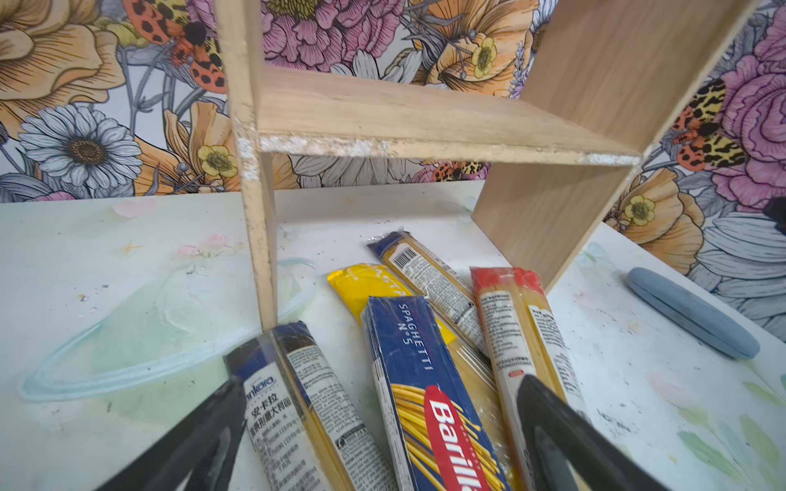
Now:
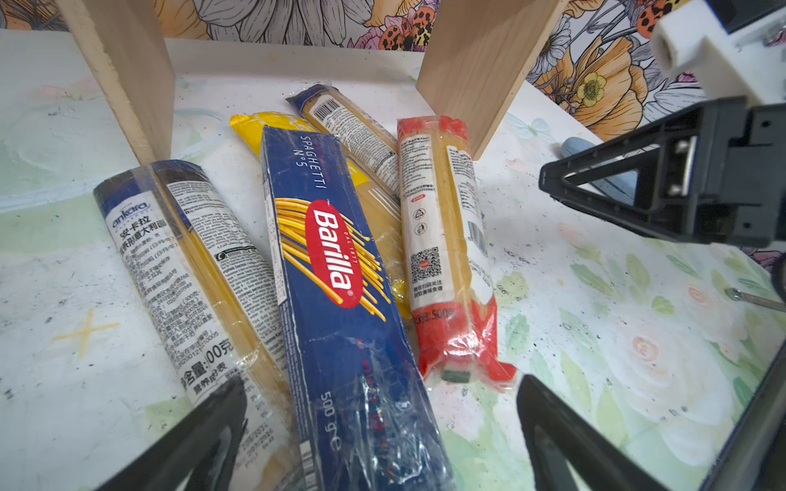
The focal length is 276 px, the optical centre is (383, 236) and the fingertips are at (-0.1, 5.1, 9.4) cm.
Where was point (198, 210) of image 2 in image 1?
[315, 384]
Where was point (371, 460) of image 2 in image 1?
out of view
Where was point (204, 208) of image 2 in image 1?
[319, 380]
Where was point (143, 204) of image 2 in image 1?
[270, 378]
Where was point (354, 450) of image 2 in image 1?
out of view
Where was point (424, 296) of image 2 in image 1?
out of view
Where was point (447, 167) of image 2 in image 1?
[536, 333]
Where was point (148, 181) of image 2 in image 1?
[272, 351]
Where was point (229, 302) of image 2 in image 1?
out of view
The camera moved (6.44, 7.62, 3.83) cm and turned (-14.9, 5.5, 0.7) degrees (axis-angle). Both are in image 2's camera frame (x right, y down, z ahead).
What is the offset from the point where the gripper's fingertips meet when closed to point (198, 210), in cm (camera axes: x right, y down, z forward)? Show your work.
Same point in image 1: (315, 384)
Lens distortion: small
Corrected for the turn = (315, 384) rotated by (14.9, -5.5, -0.7) degrees = (295, 305)
Parallax in x = 295 - 198 = 97 px
Pixels from centre = 295 - 383 = -88 px
Depth = (focal length * move right - pixels from centre * move ahead) / parallax = (276 * 6.44 - (-88) * 3.83) / 97 = (1777.44 - (-337.04)) / 97 = 2114.48 / 97 = 21.8 cm
Right of the camera ~ -14.6 cm
Down from the camera ~ -1.9 cm
From the fingertips = (right, down, depth) - fingertips = (-14.6, -1.9, 21.8) - (-0.1, 5.1, 9.4) = (-14.5, -7.0, 12.4) cm
Between the fingers? no
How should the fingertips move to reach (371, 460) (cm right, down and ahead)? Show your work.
Same point in image 1: out of view, so can't triangulate
Depth by eye ~ 12.6 cm
Right of the camera ~ -0.5 cm
Down from the camera ~ 9.6 cm
From the fingertips = (right, down, depth) - fingertips = (-0.5, 9.6, 12.6) - (-0.1, 5.1, 9.4) = (-0.4, 4.5, 3.2) cm
Between the fingers? no
